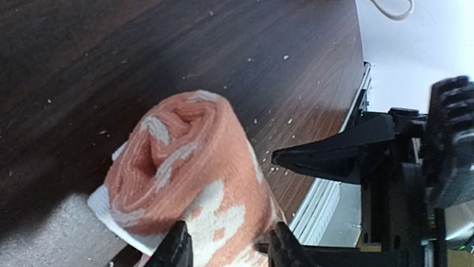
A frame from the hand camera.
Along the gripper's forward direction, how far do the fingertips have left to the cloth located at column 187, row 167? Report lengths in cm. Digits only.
1.7

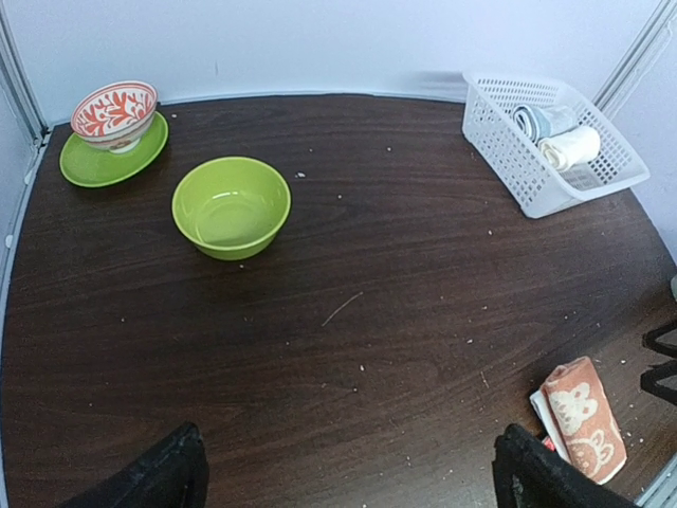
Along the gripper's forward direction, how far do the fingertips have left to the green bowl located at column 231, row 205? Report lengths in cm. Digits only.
29.1

